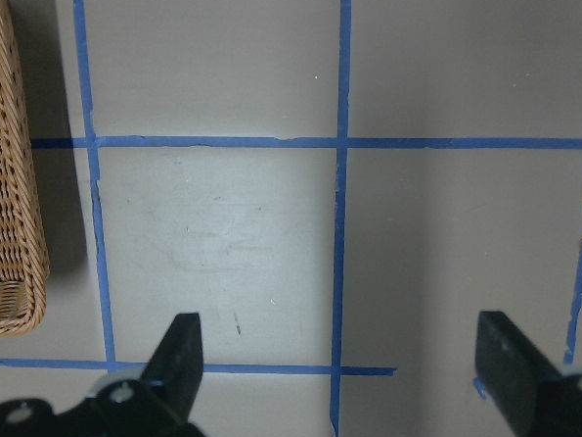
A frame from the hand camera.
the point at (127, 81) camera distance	0.430 meters
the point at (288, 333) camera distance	0.481 meters
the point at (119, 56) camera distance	0.425 meters
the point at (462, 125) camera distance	0.419 meters
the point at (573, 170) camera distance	0.422 meters
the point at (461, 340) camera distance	0.469 meters
